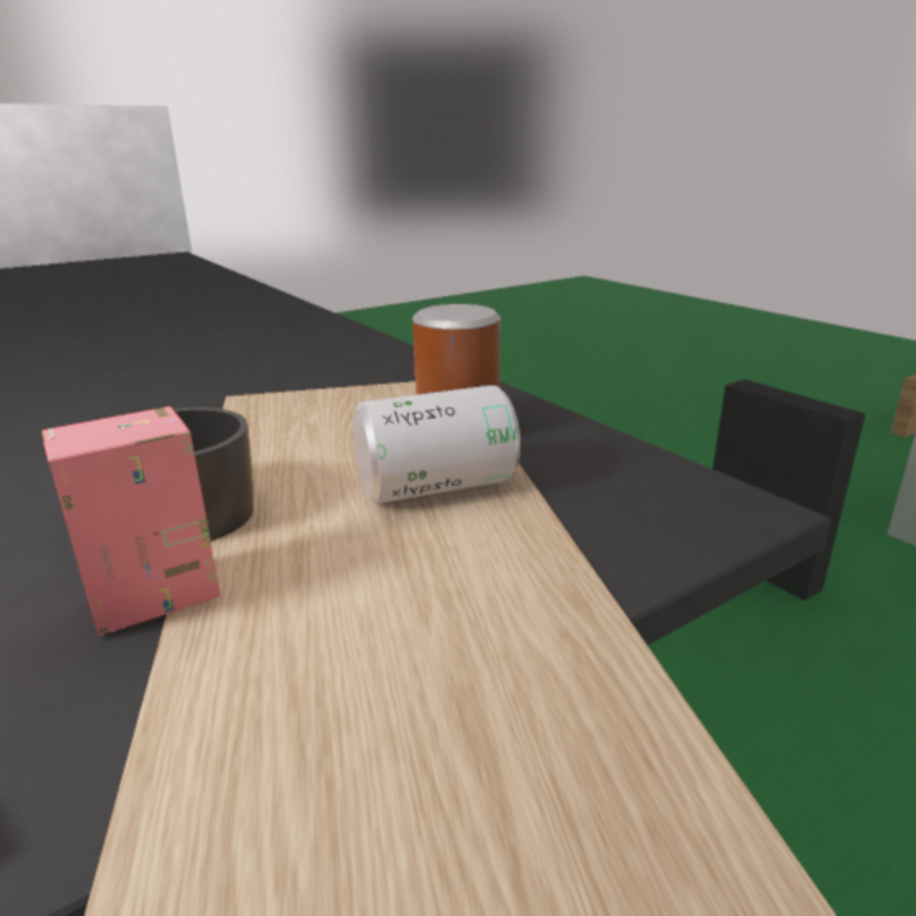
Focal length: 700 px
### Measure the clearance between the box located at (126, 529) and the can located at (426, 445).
0.117 m.

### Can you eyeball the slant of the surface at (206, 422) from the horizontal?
88°.

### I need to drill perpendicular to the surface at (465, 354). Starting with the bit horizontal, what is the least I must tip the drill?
0°.

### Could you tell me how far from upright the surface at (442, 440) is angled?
25°.

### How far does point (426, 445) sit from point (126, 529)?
0.195 m.

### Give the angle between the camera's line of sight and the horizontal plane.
24°.

